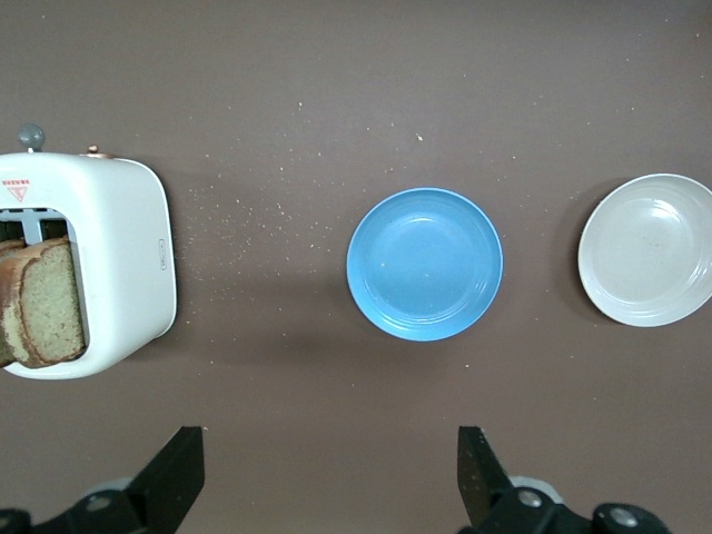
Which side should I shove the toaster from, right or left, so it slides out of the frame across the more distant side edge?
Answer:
Left
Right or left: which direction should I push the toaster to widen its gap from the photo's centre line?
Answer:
Left
